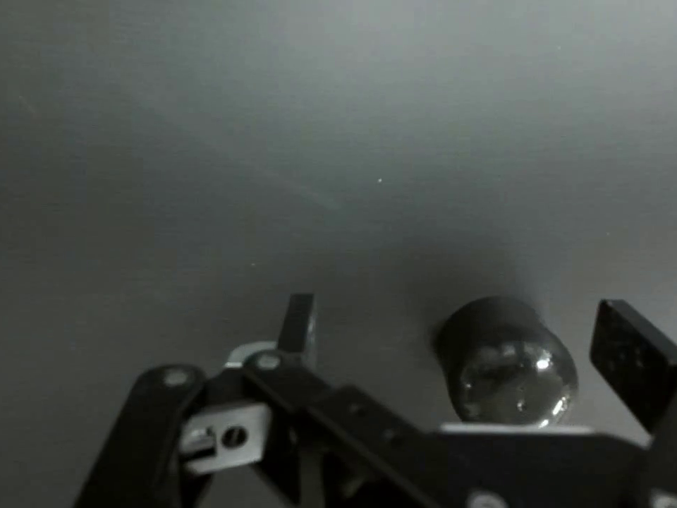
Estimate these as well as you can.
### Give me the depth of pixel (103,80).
about 229mm

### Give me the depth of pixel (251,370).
about 111mm

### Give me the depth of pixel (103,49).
about 226mm

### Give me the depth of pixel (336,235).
about 236mm

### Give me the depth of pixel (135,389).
about 105mm

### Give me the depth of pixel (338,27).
about 215mm

